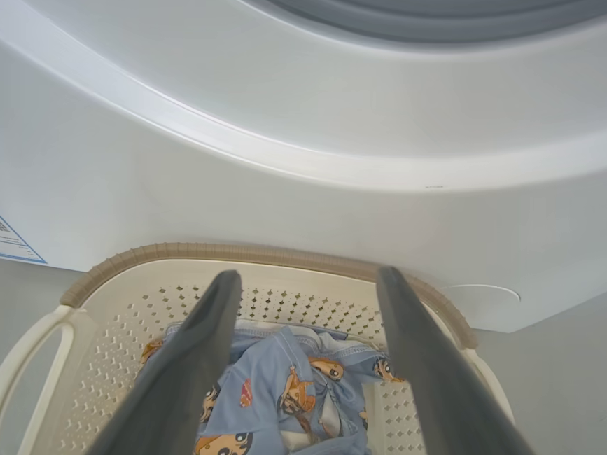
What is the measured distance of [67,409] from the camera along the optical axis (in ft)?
0.744

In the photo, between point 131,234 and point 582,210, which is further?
point 131,234

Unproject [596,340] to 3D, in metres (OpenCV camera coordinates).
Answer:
(0.409, 0.159, 0.455)

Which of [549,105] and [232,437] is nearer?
[549,105]

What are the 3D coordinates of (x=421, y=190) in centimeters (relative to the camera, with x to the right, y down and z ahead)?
(7.0, -2.2, 20.2)

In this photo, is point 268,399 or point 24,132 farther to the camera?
point 268,399

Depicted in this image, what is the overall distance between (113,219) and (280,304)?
154 millimetres

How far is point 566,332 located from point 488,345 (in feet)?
0.448

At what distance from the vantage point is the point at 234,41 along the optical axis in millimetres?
153

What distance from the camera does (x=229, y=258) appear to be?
268 millimetres

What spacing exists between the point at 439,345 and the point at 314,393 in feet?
0.843

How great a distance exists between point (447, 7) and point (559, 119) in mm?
90

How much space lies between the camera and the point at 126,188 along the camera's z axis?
223 mm

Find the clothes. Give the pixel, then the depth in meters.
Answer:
(283, 393), 0.287 meters

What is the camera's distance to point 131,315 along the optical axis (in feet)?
0.922

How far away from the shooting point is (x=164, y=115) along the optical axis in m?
0.177

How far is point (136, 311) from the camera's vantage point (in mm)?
284

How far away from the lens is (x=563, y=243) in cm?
23.4
